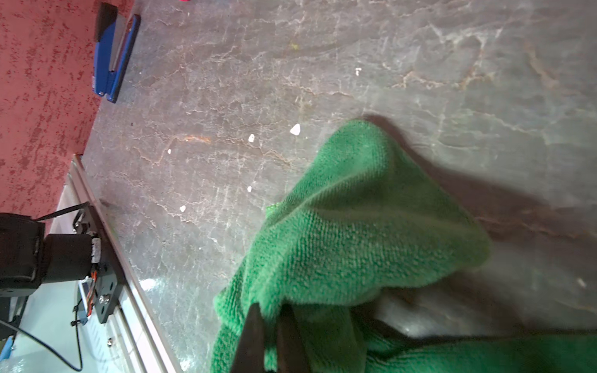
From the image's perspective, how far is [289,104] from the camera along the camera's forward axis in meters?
0.215

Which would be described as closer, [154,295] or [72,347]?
[154,295]

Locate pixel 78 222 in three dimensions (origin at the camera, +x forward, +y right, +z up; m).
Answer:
(0.425, -0.391, -0.059)

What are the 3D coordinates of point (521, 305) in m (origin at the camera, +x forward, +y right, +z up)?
(0.127, 0.096, -0.048)

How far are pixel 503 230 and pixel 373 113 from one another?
0.291 feet

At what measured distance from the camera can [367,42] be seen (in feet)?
0.600

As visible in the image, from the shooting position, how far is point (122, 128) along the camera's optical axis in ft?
1.350

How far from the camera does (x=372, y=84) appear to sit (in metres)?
0.177

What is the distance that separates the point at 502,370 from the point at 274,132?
0.183 m

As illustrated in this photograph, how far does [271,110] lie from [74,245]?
1.145 ft

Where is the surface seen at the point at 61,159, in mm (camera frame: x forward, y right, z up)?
(539, -544, 57)

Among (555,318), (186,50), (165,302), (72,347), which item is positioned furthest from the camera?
(72,347)

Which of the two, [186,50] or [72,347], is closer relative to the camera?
[186,50]

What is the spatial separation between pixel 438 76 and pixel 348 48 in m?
0.066

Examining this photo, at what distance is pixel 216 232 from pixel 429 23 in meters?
0.221

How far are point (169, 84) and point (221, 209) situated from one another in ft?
0.679

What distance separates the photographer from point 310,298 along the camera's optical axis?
0.297ft

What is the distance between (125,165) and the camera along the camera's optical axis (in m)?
0.382

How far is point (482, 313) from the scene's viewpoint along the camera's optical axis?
0.440 feet

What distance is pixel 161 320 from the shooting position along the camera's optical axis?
27.3 cm

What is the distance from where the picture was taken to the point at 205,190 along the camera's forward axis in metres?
0.261

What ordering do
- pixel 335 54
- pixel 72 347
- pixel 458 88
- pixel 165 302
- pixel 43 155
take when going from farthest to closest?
pixel 43 155
pixel 72 347
pixel 165 302
pixel 335 54
pixel 458 88

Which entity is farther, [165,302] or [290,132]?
[165,302]
